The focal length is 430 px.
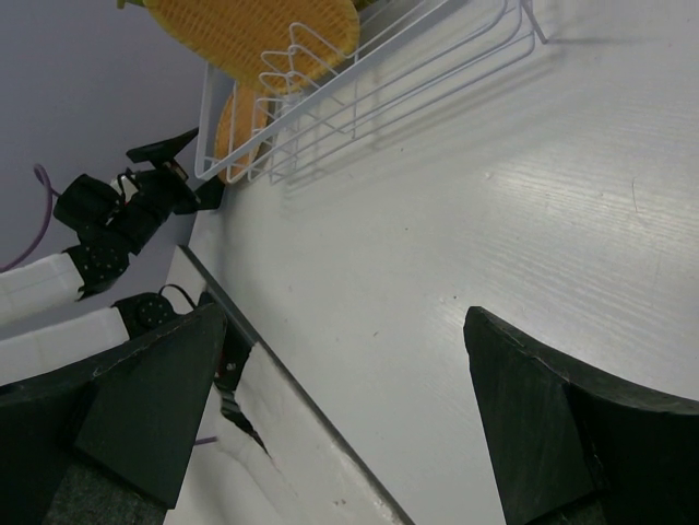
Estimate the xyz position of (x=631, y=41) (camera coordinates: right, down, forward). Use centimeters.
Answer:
(17.3, -13.8, 26.7)

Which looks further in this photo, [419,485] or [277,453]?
[277,453]

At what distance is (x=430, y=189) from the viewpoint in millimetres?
377

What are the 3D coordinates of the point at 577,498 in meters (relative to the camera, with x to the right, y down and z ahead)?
(0.037, 0.040, 0.072)

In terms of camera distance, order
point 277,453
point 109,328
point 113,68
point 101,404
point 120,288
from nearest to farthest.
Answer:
point 101,404
point 277,453
point 109,328
point 113,68
point 120,288

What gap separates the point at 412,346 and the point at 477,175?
0.152 meters

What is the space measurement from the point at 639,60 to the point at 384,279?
0.251 metres

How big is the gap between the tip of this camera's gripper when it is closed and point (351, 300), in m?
0.291

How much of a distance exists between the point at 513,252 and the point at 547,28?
16.7cm

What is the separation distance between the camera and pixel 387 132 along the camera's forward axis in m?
0.433

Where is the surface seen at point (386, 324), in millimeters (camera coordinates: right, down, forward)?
(26, 59, 396)

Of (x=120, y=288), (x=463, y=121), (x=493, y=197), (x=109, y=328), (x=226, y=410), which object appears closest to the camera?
(x=493, y=197)

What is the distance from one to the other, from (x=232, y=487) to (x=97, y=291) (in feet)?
1.038

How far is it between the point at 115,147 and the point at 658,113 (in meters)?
0.790

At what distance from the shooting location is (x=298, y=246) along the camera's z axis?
1.740 feet

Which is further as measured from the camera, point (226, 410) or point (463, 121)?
point (226, 410)

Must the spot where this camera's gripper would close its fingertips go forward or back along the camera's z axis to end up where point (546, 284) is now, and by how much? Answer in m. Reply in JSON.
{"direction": "forward", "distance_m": 0.138}

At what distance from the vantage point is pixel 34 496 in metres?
0.066

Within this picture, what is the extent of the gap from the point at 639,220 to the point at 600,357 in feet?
0.277

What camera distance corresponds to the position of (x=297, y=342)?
0.502 metres

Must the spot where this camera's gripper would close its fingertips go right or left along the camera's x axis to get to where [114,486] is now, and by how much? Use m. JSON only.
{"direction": "left", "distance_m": 0.043}

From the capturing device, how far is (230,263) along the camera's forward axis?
2.218ft

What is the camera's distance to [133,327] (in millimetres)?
551

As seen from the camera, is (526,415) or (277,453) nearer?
(526,415)

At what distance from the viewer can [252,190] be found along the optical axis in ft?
2.134

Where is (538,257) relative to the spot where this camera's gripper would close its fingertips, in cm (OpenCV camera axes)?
(13.0, -2.1, 14.5)

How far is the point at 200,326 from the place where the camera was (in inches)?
5.02
